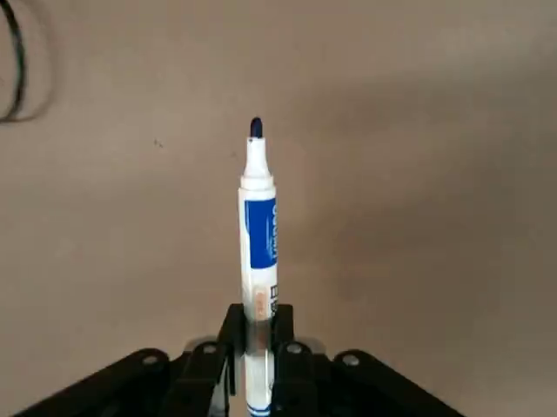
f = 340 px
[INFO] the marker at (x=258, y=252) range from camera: 132mm
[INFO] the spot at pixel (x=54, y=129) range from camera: 237mm
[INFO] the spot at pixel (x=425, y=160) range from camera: 230mm
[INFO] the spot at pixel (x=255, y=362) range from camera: 144mm
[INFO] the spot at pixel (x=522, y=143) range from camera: 224mm
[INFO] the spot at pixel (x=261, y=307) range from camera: 137mm
